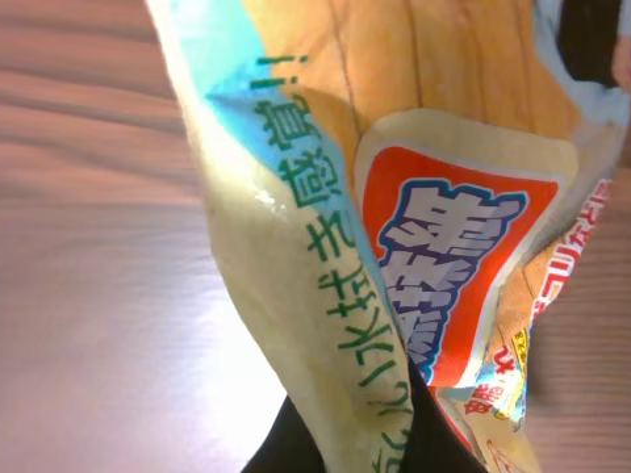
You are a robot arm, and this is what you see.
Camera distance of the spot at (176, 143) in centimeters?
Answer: 16.1
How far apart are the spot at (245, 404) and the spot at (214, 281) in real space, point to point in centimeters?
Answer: 5.7
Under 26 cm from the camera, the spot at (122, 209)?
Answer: Yes.
